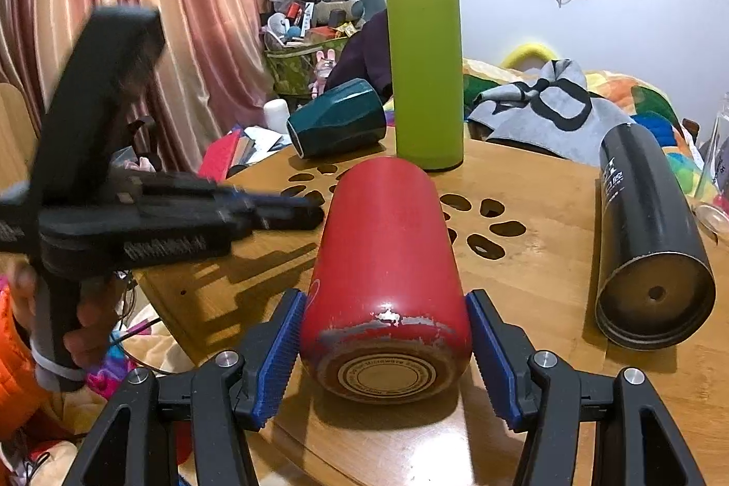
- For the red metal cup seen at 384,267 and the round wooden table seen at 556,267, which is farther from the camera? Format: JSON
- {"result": "round wooden table"}
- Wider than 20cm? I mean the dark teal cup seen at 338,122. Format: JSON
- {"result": false}
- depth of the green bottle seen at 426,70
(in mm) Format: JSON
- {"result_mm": 239}
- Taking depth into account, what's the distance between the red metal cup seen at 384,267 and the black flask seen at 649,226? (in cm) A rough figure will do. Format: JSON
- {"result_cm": 12}
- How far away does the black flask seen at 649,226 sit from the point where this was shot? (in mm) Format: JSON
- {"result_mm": 109}
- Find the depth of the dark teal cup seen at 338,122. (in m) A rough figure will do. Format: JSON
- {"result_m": 0.30}
